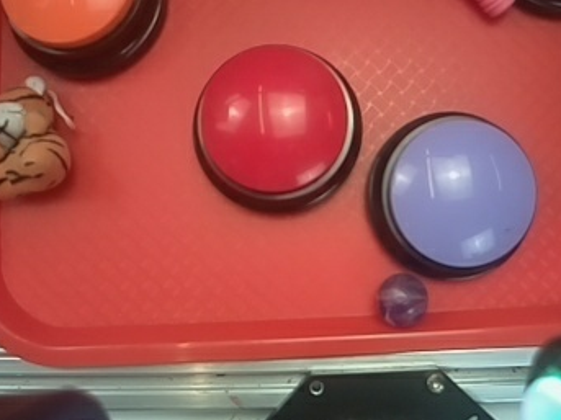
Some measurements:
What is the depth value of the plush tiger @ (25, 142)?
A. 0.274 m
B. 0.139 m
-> A. 0.274 m
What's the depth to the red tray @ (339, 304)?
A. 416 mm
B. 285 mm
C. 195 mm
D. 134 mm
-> B. 285 mm
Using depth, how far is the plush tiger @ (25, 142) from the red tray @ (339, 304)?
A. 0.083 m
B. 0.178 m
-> B. 0.178 m
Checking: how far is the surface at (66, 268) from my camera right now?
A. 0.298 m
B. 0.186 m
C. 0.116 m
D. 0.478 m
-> A. 0.298 m
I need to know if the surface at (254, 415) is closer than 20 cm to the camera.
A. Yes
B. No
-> B. No
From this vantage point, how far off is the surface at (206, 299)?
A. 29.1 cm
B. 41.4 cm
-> A. 29.1 cm
